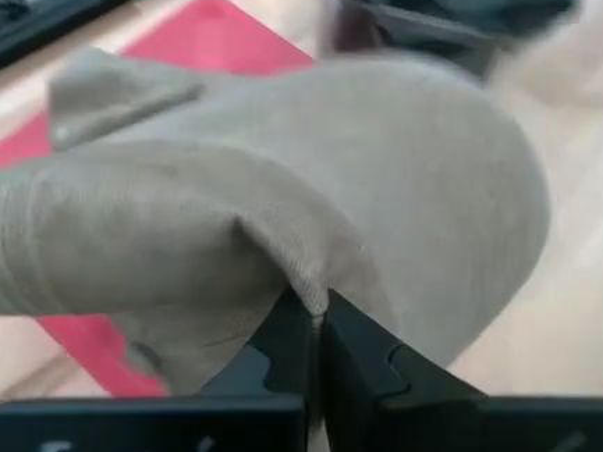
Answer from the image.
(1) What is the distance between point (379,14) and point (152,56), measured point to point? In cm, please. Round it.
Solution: They're about 20 cm apart.
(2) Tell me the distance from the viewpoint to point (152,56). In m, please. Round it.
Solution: I'd say 0.40 m.
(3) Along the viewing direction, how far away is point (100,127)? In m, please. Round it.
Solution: It's roughly 0.29 m from the lens.
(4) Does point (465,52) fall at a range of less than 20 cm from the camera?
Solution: No
